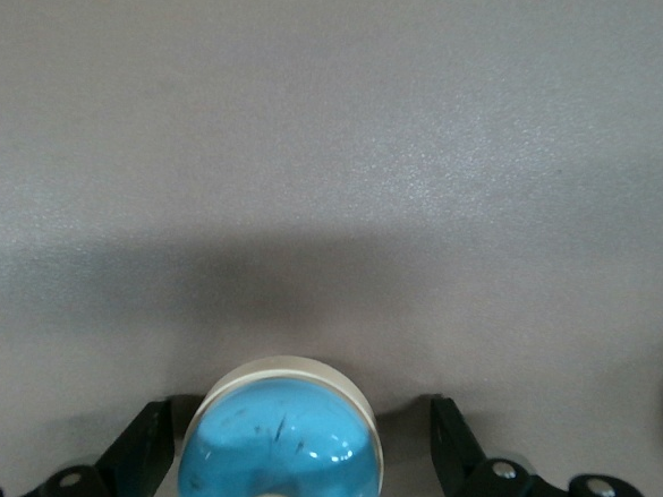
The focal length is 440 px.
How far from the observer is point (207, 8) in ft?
0.451

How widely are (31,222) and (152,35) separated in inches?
2.85

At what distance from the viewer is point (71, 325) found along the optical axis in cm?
14.4

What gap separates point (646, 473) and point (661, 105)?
12.1 cm

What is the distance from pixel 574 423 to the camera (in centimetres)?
14.4

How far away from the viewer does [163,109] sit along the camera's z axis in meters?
0.139

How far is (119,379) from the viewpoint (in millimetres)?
145

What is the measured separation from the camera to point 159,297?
143 millimetres

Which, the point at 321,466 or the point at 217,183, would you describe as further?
the point at 217,183

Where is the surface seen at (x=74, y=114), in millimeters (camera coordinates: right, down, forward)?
(-83, -43, 140)

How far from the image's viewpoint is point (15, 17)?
0.453 ft

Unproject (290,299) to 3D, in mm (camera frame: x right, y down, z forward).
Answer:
(-13, 17, 143)

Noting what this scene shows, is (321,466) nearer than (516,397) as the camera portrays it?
Yes

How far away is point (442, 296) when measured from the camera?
0.142m

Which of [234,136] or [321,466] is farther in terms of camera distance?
[234,136]

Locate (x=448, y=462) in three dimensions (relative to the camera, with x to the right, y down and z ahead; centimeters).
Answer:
(3.4, 6.2, 12.6)

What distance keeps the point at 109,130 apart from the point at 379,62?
0.089 metres

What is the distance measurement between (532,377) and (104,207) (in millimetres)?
150

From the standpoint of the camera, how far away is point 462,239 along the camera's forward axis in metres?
0.141

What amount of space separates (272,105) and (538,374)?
123 millimetres

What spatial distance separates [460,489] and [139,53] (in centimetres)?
15.2
